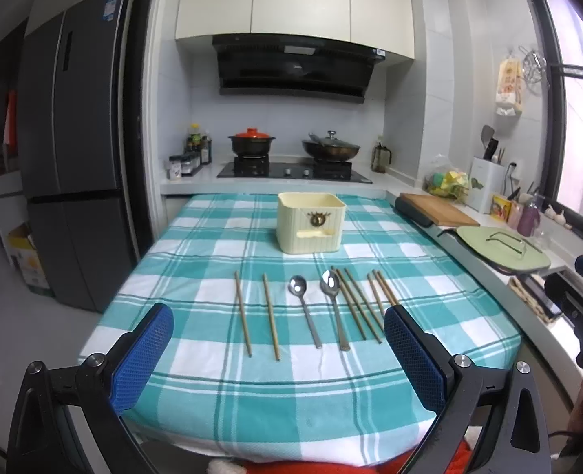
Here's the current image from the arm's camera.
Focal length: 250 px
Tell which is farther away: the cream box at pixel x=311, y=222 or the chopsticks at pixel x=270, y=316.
I'd go with the cream box.
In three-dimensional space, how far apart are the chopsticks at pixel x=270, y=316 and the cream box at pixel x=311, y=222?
About 25.9 cm, straight-line.
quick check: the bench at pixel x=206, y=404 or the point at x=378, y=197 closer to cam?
The bench at pixel x=206, y=404 is in front.
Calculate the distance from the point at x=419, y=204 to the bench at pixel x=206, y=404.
I get 88.4 cm.
